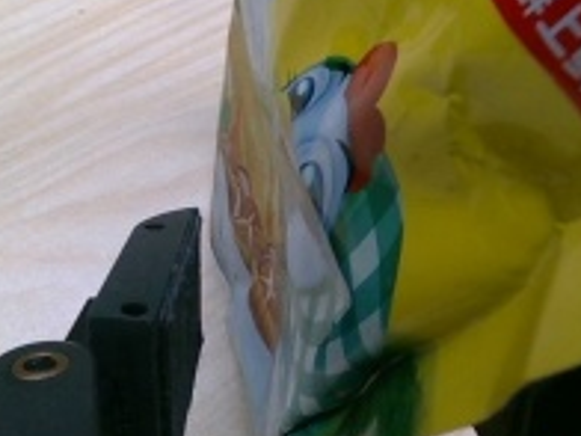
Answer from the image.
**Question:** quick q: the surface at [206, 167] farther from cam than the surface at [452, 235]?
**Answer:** yep

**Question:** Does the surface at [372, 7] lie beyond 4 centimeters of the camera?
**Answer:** yep

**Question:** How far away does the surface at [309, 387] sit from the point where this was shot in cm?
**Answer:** about 7 centimeters

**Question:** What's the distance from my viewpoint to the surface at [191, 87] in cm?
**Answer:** about 21 centimeters

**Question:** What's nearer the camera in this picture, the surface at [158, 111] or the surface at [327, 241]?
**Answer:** the surface at [327, 241]

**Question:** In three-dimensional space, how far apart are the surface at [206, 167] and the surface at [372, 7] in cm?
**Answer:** about 12 centimeters

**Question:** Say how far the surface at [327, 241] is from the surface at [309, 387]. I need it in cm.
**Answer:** about 2 centimeters

